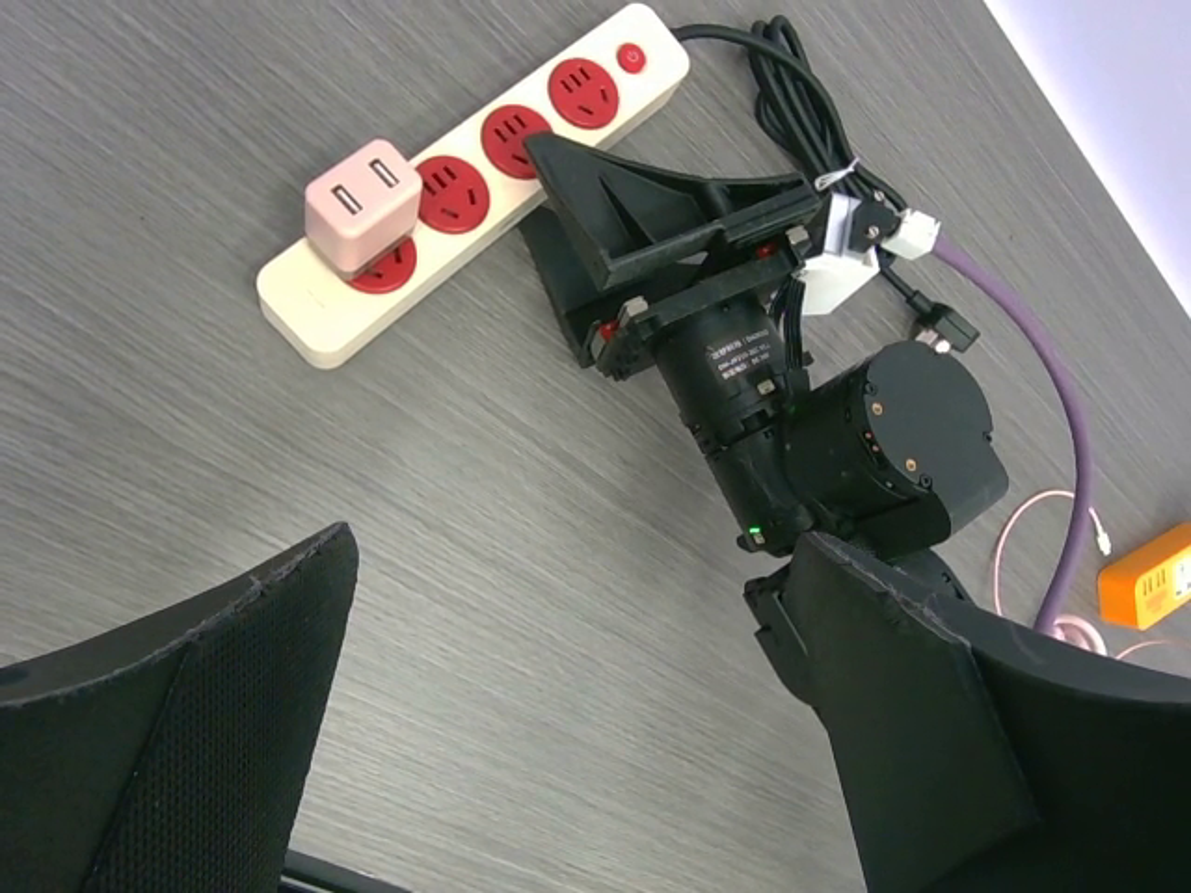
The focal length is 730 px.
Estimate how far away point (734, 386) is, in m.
0.31
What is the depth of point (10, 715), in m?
0.06
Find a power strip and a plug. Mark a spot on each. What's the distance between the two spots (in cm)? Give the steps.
Power strip: at (615, 75), depth ≈ 36.7 cm
Plug: at (361, 205), depth ≈ 27.0 cm
Difference in the image plane ≈ 13.8 cm
Depth difference = 36.7 − 27.0 = 9.7 cm
Straight-line distance = √(difference in the image plane² + depth difference²) = √(13.8² + 9.7²) = 16.9 cm
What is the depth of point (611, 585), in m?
0.41
